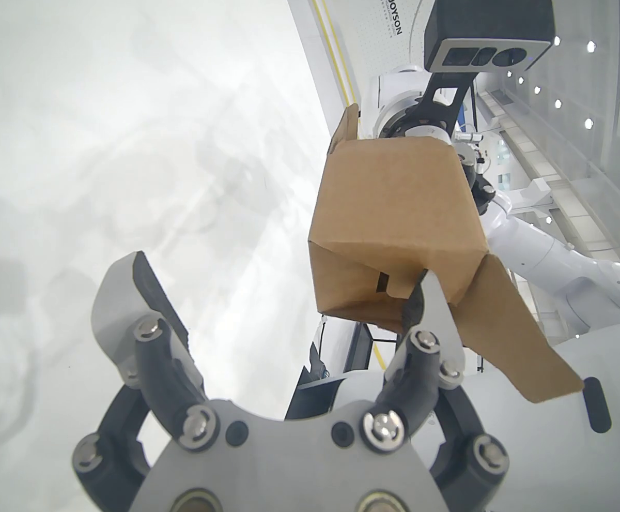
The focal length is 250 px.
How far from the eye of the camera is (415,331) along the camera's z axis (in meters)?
0.091

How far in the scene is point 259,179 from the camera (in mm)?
377

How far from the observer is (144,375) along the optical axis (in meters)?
0.063

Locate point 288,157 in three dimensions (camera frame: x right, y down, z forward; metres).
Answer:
(-0.040, -0.180, 0.454)

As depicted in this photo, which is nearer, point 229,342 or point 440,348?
point 440,348

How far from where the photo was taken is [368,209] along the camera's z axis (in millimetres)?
126

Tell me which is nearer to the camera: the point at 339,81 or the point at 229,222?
the point at 229,222

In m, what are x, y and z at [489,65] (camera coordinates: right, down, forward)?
(0.113, -0.119, 0.153)

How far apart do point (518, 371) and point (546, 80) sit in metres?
7.006

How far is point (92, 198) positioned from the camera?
0.180 m

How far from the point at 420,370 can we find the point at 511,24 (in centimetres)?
18.5

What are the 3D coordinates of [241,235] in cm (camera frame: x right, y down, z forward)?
(-9.3, -2.8, 33.3)

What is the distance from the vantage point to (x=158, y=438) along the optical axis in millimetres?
207

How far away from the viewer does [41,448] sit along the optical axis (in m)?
0.133

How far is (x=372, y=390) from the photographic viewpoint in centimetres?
53.4

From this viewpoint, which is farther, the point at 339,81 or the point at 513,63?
the point at 339,81

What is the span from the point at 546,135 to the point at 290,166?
6.679 m

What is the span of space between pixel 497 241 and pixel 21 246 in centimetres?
59.6

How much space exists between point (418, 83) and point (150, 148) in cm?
28.9

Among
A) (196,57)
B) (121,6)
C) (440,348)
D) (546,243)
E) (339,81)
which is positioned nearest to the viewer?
(440,348)

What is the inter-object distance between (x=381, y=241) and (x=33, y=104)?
25.2cm

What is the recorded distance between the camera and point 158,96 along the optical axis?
0.236 m

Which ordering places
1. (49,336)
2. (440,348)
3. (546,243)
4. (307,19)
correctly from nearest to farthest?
1. (440,348)
2. (49,336)
3. (546,243)
4. (307,19)
